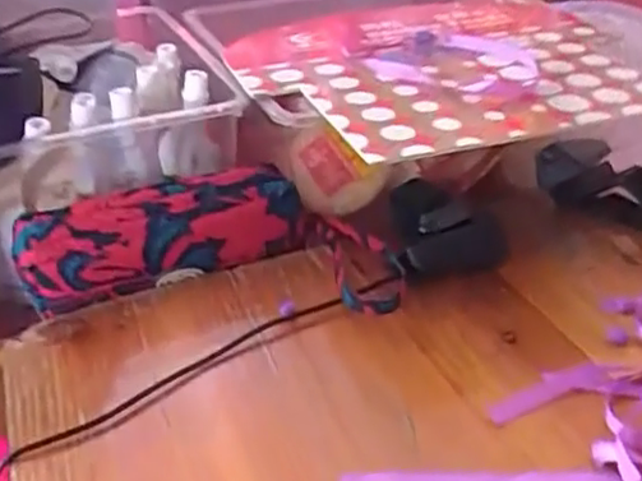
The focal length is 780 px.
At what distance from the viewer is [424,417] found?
1.313 feet

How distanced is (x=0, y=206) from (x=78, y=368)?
0.136 metres

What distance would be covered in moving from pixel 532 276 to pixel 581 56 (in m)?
0.175

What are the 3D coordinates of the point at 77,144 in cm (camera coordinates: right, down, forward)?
(-15.8, -6.2, 51.1)

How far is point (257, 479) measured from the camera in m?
0.376

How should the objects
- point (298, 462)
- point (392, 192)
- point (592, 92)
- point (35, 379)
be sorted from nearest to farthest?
point (298, 462) → point (35, 379) → point (592, 92) → point (392, 192)

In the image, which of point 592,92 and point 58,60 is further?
point 58,60

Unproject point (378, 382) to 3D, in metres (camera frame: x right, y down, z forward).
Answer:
(0.031, 0.077, 0.424)

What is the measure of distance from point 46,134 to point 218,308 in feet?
0.511

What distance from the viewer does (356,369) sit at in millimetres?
434

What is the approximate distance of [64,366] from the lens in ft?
1.492

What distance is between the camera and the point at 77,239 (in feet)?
1.550

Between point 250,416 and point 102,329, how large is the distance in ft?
0.413

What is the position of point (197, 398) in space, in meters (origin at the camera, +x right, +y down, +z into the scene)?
(-0.068, 0.087, 0.429)

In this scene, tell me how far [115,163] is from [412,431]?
28.4cm

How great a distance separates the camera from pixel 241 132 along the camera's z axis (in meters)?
0.650

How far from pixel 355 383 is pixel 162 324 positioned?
13.7cm

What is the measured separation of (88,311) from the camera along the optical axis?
19.51 inches

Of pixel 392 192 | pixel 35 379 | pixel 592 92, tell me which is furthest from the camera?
pixel 392 192

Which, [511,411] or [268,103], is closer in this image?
[511,411]

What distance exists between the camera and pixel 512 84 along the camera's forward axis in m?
0.529

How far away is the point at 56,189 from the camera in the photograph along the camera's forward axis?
21.10 inches

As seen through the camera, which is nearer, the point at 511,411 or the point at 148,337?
the point at 511,411
